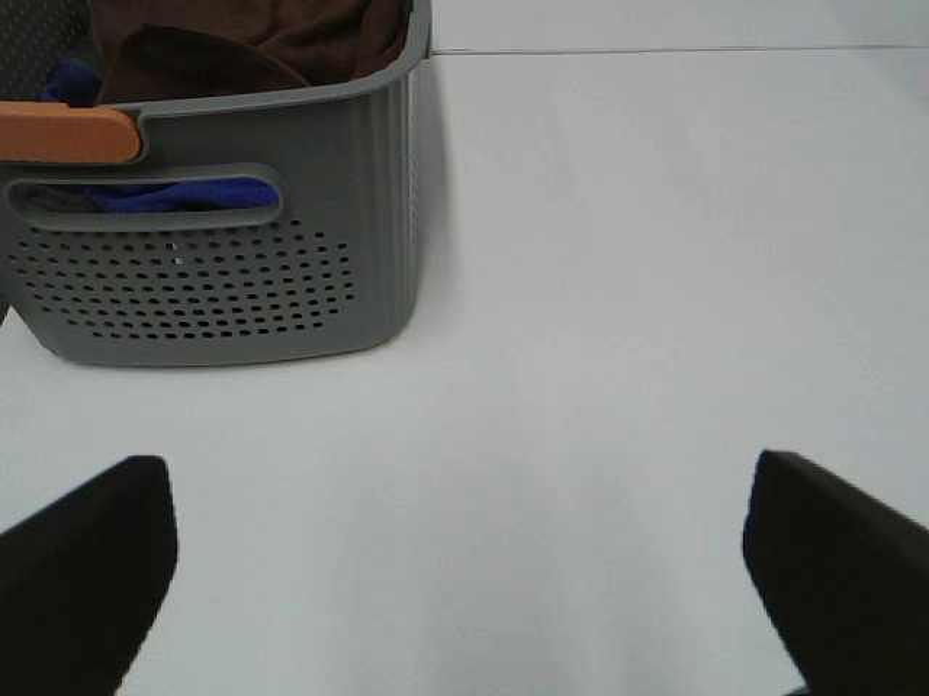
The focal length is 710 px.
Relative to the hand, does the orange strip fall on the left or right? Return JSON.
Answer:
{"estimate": "left"}
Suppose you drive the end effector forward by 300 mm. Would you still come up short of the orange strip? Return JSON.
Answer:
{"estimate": false}
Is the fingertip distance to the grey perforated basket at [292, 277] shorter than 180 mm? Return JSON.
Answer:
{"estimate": false}
